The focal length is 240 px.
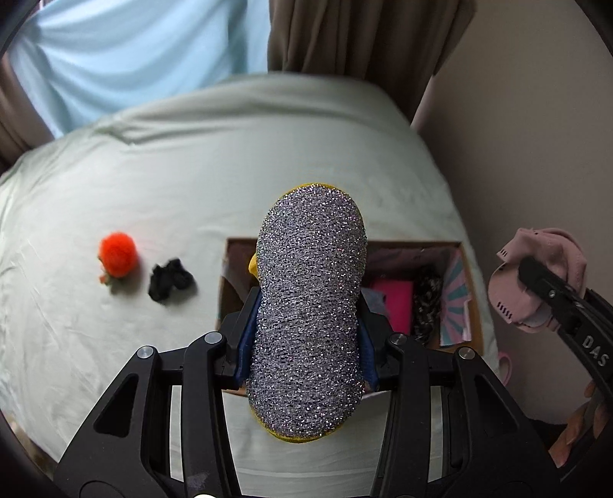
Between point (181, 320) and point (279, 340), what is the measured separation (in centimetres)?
29.1

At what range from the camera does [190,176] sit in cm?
43.3

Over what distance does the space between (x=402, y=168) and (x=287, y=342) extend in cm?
51.4

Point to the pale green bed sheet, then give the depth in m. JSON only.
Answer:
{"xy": [229, 153], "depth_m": 0.469}

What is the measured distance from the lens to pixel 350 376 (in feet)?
0.257

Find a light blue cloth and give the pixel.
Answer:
[134, 50]

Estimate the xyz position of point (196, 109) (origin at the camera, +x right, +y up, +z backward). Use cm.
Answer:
(-26.5, 33.0, -47.1)

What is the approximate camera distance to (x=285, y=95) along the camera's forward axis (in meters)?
0.497

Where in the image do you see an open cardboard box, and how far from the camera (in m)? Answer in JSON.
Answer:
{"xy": [473, 306], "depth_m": 0.224}

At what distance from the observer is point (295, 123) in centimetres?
51.9

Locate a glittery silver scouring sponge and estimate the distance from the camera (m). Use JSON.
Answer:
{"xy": [308, 306], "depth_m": 0.090}

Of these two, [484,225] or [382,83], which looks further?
[382,83]

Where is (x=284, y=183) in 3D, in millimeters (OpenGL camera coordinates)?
(-36, 115, -447)

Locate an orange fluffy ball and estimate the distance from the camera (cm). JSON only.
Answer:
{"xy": [117, 253], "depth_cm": 28.0}

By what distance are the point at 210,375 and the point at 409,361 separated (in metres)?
0.065

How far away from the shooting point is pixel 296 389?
0.073 metres

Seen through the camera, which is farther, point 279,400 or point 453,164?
point 453,164

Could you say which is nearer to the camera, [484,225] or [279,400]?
[279,400]

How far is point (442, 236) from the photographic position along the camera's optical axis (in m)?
0.428

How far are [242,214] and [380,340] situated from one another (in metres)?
0.362

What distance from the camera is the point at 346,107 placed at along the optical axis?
0.509 m

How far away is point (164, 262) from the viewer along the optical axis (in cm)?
34.3
